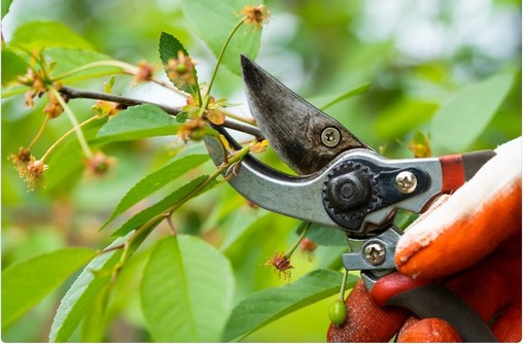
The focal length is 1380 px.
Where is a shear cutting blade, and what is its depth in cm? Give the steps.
Position in the image: (293, 123)
Opposite edges: (241, 64), (333, 159)
Size in the image = √((333 − 241)² + (159 − 64)²) = 132 px
Real size ≈ 5.1 cm
Depth = focal length × real size ÷ size in the image = 1380 × 5.1 ÷ 132 = 53.3 cm
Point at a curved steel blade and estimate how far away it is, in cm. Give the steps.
Position in the image: (275, 186)
Opposite edges: (206, 147), (341, 228)
Size in the image = √((341 − 206)² + (228 − 147)²) = 157 px
Real size ≈ 6.1 cm
Depth = focal length × real size ÷ size in the image = 1380 × 6.1 ÷ 157 = 53.6 cm
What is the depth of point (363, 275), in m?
0.529
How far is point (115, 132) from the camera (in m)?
0.500
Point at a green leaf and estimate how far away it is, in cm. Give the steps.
Position in the image: (156, 181)
Opposite edges: (102, 227), (207, 155)
Size in the image = √((207 − 102)² + (227 − 155)²) = 127 px
Real size ≈ 4.9 cm
Depth = focal length × real size ÷ size in the image = 1380 × 4.9 ÷ 127 = 53.2 cm
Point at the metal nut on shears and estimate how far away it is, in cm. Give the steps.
Position in the image: (349, 191)
Opposite edges: (328, 197), (370, 184)
Size in the image = √((370 − 328)² + (197 − 184)²) = 44 px
Real size ≈ 1.6 cm
Depth = focal length × real size ÷ size in the image = 1380 × 1.6 ÷ 44 = 50.2 cm
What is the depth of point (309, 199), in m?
0.533
